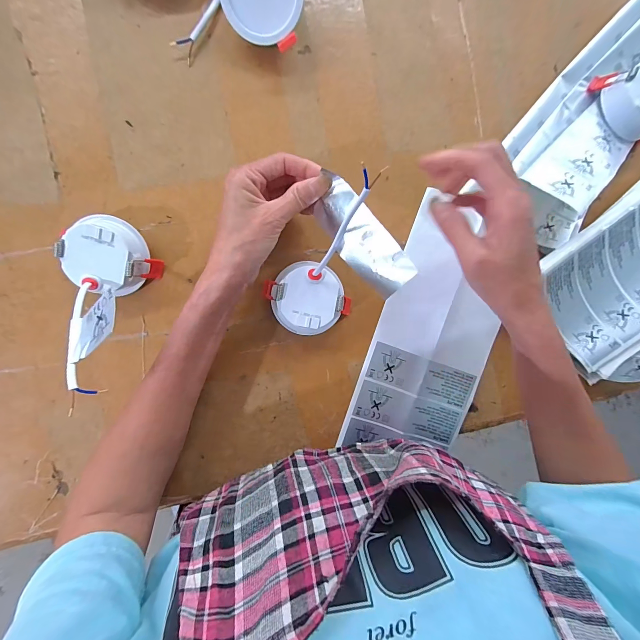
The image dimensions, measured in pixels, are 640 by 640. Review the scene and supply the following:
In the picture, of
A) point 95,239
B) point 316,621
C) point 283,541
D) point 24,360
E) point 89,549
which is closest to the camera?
point 316,621

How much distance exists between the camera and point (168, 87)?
0.305m

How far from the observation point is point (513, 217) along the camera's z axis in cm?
22.1

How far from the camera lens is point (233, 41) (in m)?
0.307

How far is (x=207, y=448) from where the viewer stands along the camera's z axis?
1.086 ft

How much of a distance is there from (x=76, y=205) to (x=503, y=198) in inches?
14.32

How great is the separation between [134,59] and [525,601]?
49.2 centimetres

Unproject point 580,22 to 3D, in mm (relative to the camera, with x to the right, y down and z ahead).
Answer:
(283, -323, 351)

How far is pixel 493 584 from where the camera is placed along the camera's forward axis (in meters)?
0.171

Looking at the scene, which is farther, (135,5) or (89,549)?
(135,5)

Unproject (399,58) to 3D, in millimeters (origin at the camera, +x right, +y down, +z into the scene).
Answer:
(82, -268, 331)

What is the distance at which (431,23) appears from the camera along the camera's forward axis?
334mm

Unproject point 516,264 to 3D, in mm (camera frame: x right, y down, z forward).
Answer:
(141, -39, 232)

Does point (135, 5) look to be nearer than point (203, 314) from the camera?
No

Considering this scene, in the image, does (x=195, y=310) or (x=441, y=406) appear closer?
(x=195, y=310)

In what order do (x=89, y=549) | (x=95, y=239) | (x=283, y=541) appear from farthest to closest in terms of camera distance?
1. (x=95, y=239)
2. (x=89, y=549)
3. (x=283, y=541)

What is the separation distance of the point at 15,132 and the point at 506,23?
498 millimetres

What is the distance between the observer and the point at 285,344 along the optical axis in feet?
1.086

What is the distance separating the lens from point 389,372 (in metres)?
0.347

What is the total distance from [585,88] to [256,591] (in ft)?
1.778

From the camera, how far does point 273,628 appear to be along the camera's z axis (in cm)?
15.5

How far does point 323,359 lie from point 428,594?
0.203 meters

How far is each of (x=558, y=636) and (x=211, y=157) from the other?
408mm
